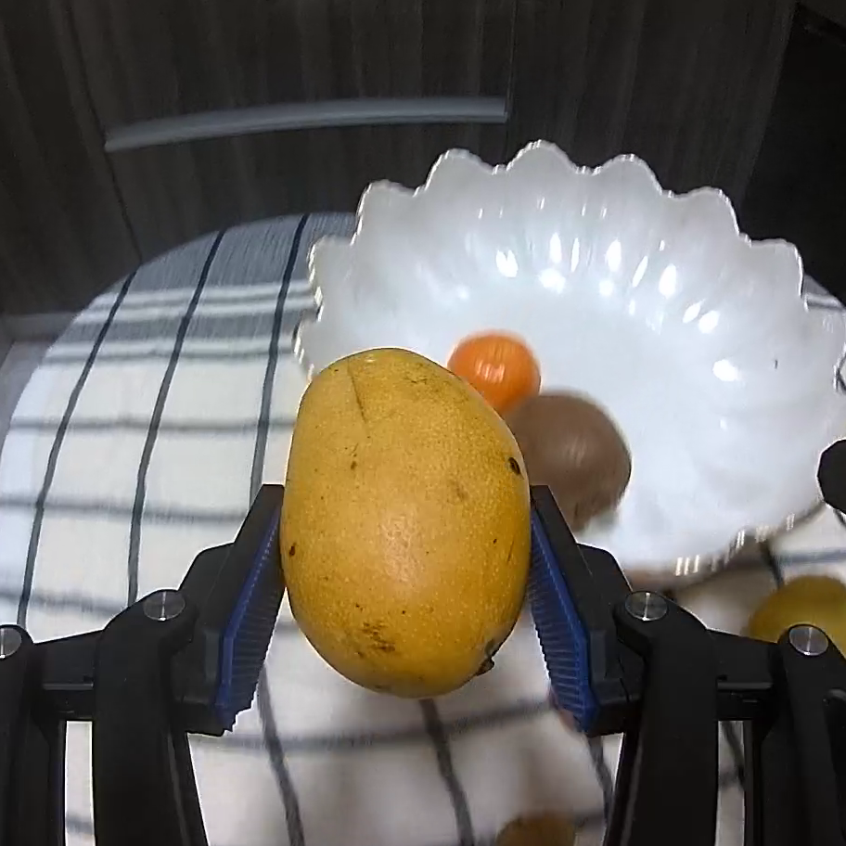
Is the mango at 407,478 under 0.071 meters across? Yes
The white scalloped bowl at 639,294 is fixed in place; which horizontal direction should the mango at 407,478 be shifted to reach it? Right
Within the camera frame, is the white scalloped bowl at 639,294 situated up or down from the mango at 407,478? Up
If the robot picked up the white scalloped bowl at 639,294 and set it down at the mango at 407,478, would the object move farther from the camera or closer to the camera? Closer
